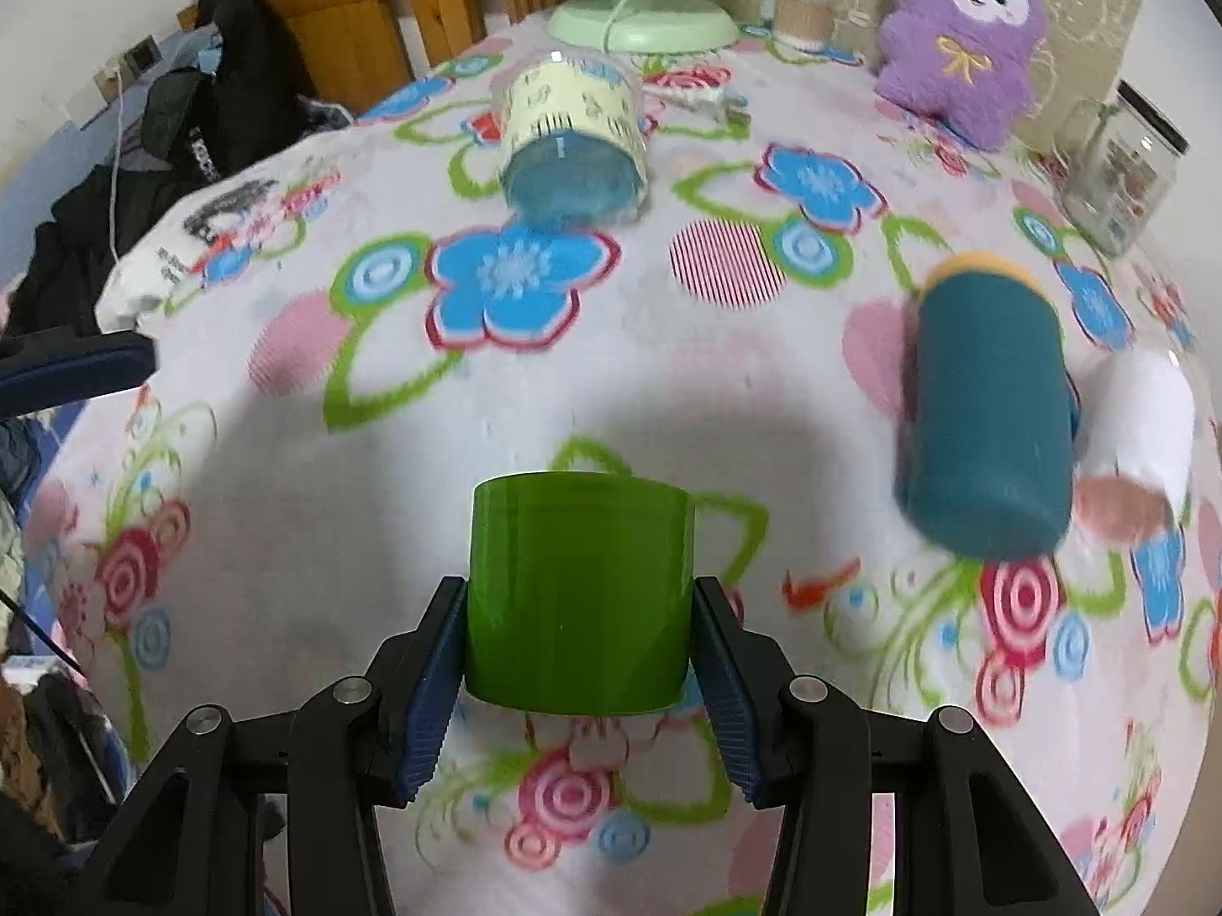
How wide must the gripper open to fit around the green cup (cm)? Leave out the unit.
4.5

Does the green cup or the green desk fan sit farther from the camera?
green desk fan

